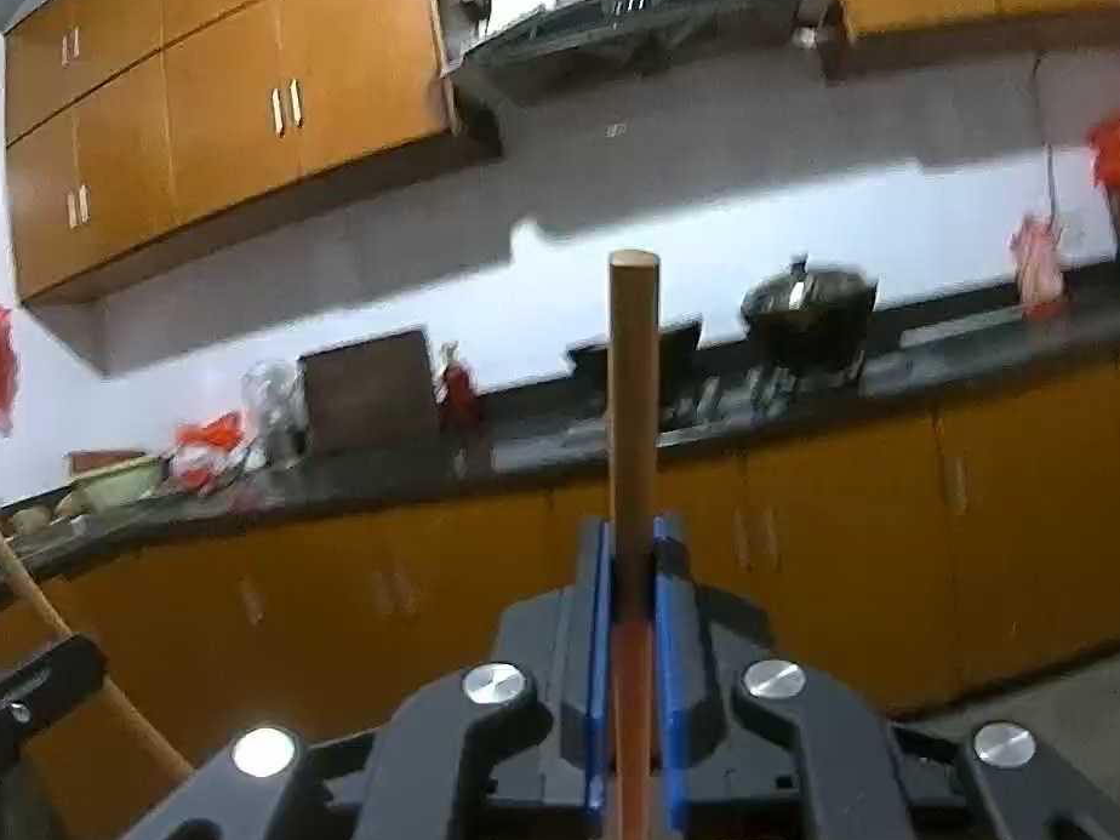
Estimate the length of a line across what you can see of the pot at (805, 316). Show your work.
Physical size ≈ 28.0 cm
Opposite edges: (743, 301), (866, 331)
Size in the image = √((866 - 743)² + (331 - 301)²) = 127 px
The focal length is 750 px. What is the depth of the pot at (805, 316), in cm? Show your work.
Depth = focal length · physical size / size in the image = 750 · 28.0 / 127 = 165.4 cm
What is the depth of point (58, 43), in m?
1.70
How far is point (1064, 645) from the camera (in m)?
1.34
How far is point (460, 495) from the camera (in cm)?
143.1
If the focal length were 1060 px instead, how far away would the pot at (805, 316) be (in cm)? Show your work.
Depth = focal length · physical size / size in the image = 1060 · 28.0 / 127 = 233.7 cm
